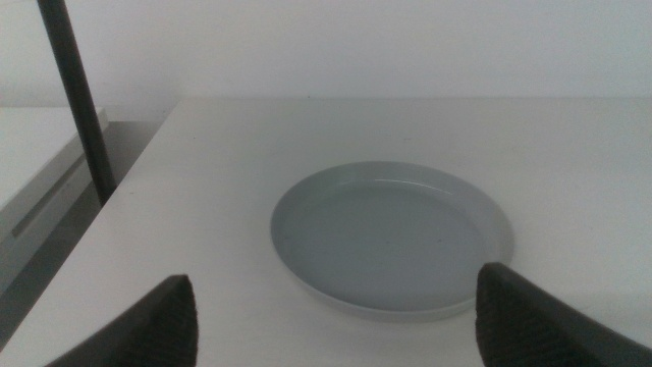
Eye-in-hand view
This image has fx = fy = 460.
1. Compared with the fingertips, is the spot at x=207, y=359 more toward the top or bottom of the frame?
bottom
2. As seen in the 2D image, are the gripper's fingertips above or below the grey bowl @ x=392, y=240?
below
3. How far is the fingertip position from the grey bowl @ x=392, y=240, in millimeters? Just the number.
261
